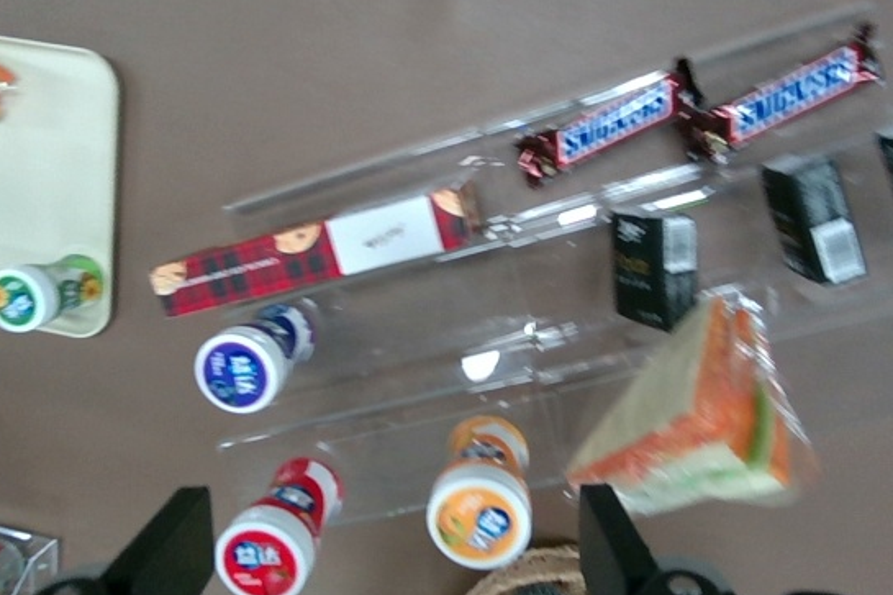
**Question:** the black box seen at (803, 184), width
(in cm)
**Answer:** 4.2 centimeters

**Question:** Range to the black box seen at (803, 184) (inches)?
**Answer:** 14.2 inches

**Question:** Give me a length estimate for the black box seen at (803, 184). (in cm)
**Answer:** 7.7 centimeters

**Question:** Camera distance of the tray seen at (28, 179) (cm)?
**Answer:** 58.4 centimeters

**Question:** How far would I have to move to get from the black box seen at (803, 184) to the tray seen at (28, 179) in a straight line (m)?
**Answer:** 0.636 meters

